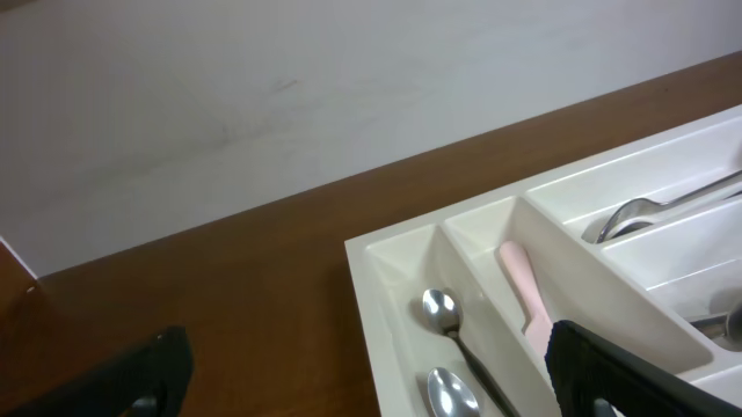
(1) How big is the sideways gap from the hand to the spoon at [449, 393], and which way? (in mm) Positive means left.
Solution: -50
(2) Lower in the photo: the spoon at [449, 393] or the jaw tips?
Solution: the spoon at [449, 393]
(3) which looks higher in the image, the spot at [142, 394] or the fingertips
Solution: the fingertips
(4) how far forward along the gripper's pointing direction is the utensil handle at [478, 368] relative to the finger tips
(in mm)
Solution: 120
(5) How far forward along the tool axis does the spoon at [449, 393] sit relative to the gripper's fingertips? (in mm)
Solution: 93
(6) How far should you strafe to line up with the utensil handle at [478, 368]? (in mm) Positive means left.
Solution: -76
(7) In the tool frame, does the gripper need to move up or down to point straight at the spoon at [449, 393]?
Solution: down
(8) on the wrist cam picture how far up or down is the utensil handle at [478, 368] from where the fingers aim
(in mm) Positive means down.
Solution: 148
